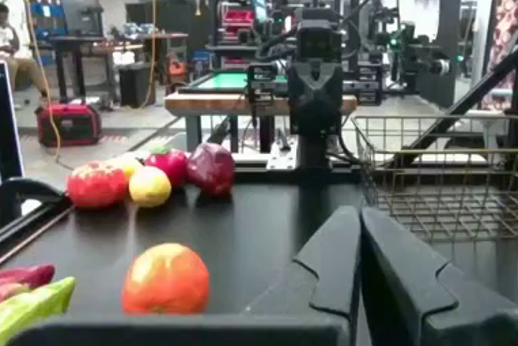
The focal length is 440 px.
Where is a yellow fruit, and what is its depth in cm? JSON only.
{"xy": [148, 183], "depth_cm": 63.3}
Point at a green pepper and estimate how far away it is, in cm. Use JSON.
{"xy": [40, 304], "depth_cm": 34.3}
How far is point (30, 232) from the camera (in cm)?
55.7
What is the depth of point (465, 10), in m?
4.486
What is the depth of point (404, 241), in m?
0.083
